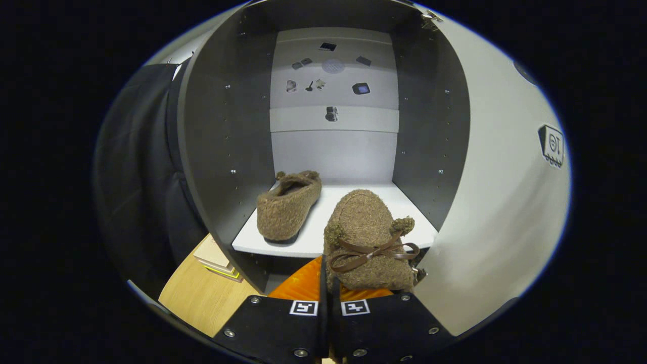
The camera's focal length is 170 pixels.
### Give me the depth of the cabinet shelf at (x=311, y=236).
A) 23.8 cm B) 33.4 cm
A

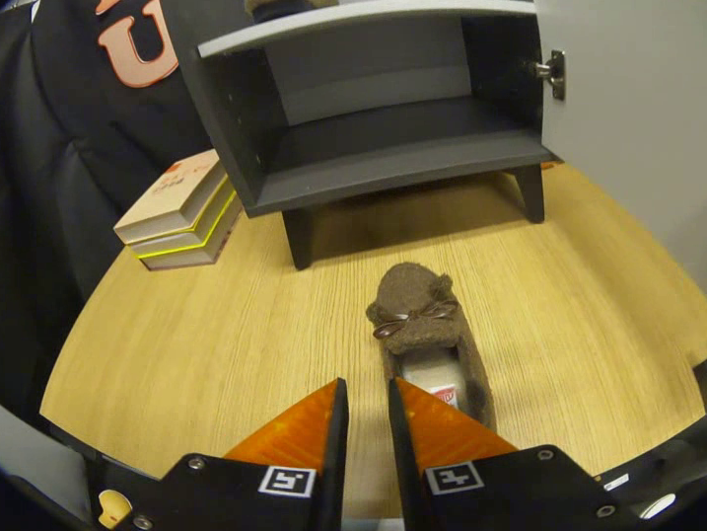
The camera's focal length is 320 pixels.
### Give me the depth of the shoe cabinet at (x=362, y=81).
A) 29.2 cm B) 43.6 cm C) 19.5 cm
B

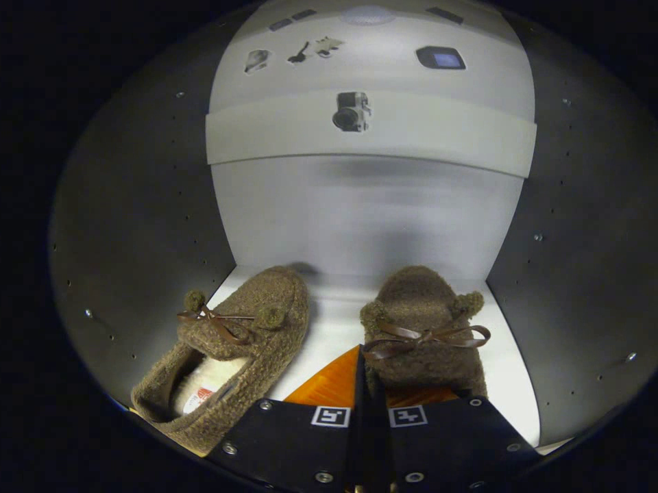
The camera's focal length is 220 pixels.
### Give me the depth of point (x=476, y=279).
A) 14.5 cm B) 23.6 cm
B

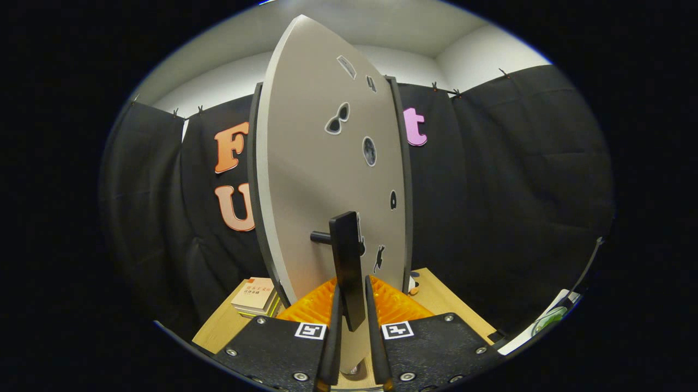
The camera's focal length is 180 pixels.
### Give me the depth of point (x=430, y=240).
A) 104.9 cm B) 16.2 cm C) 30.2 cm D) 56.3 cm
A

